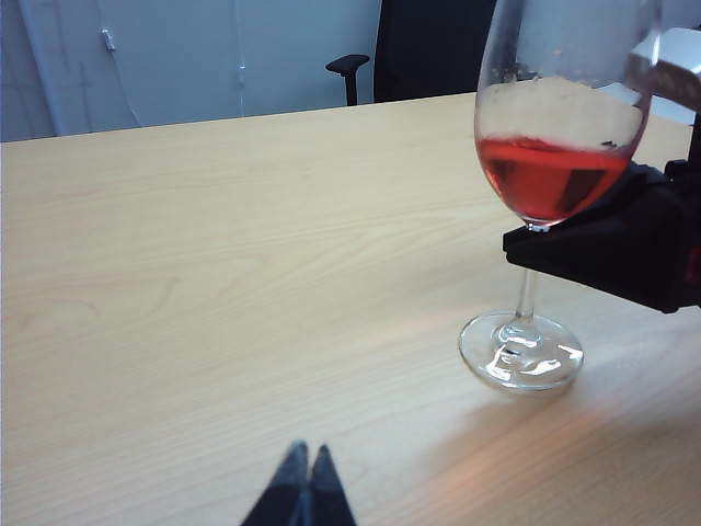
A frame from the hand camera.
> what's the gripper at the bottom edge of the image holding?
nothing, its tips are empty
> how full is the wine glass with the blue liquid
The liquid in the glass is red, not blue, and it fills only the lower part of the bowl.
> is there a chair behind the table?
Yes, a black chair with an armrest is behind the table.
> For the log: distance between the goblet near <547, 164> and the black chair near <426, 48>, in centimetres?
165.3
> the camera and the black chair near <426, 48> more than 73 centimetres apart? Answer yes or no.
Yes.
